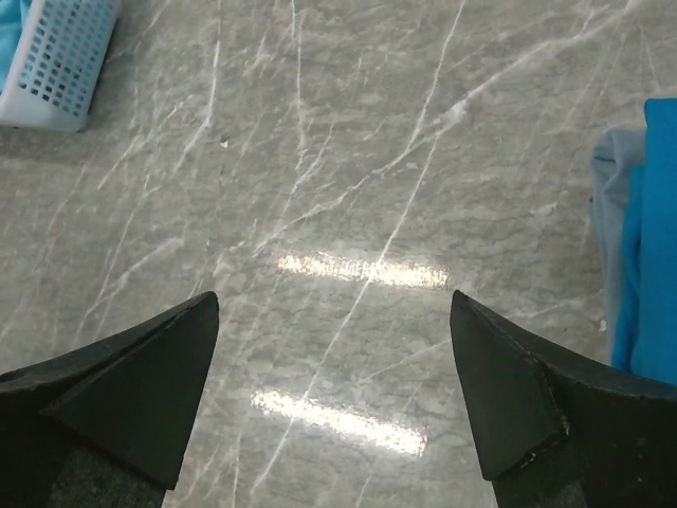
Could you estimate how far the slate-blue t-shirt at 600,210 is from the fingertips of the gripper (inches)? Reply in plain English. Close to 7.8 in.
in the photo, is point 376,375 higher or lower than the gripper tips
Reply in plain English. Point 376,375 is lower in the photo.
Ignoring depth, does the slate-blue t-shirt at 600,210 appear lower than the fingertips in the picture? No.
